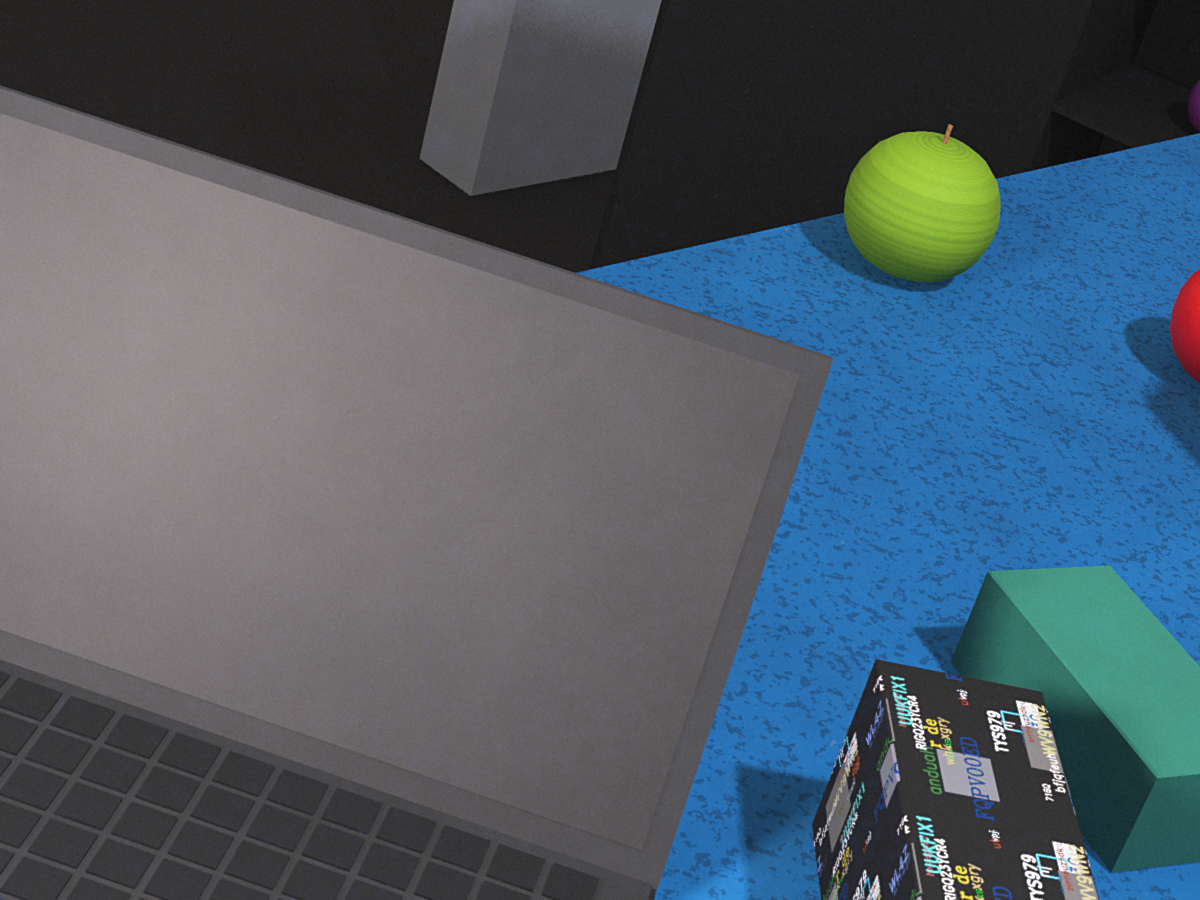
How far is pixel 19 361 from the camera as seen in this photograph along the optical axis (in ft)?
2.46

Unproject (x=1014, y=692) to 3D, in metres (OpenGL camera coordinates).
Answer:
(0.142, -0.083, -0.761)

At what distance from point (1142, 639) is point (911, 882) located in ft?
0.78

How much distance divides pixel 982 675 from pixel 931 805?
197mm

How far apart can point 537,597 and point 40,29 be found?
277.6 centimetres

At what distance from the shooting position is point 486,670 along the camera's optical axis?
0.74 meters

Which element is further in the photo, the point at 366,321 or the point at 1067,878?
the point at 366,321

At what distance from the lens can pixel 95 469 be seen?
74.7 cm

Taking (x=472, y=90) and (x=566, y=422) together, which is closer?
(x=566, y=422)

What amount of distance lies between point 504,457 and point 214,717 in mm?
131

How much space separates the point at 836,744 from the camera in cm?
84.2

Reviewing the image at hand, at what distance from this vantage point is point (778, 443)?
0.73m

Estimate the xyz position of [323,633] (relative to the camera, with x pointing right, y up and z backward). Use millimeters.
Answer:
(-93, -61, -742)

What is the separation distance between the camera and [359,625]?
74.1cm

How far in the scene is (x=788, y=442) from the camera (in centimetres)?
73.1

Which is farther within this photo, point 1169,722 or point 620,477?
point 1169,722

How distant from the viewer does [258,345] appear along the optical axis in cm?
74.3
